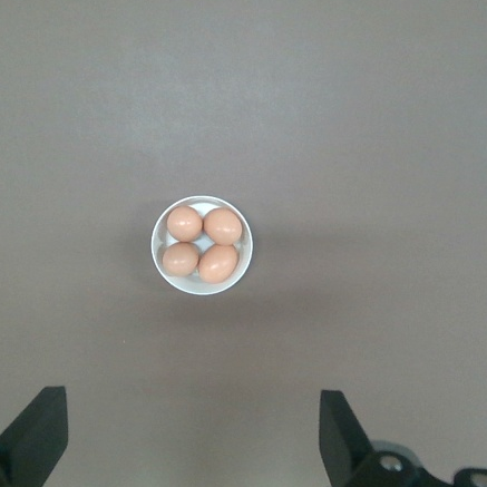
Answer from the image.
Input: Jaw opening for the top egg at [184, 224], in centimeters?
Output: 4.1 cm, roughly.
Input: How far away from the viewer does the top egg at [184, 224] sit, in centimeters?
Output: It's about 49.9 cm away.
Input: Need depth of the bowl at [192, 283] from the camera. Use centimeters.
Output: Somewhere near 52.7 cm.
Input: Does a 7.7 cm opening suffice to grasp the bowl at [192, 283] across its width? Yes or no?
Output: no
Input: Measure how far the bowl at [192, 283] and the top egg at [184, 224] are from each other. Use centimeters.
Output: roughly 7.6 cm
